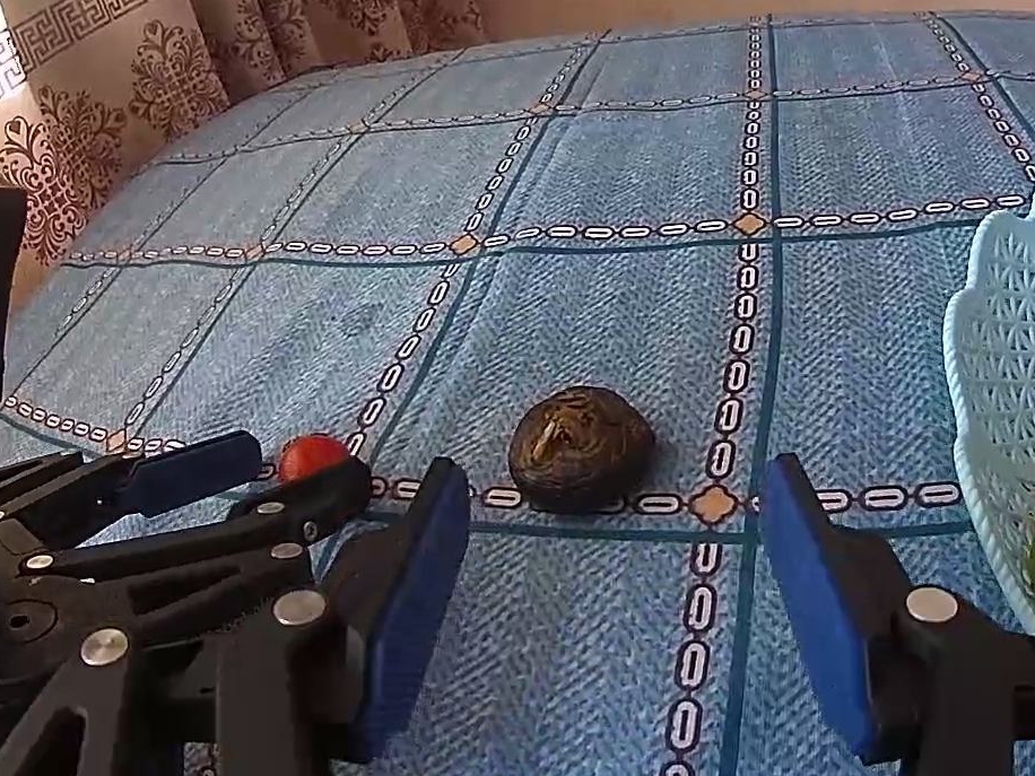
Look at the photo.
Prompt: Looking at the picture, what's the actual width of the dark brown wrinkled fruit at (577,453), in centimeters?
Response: Close to 4.0 cm.

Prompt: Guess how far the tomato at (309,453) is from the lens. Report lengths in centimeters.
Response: Around 20.2 cm.

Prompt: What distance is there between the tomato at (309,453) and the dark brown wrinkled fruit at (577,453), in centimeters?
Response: About 8.9 cm.

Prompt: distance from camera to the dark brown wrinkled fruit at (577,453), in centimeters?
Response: Around 18.6 cm.

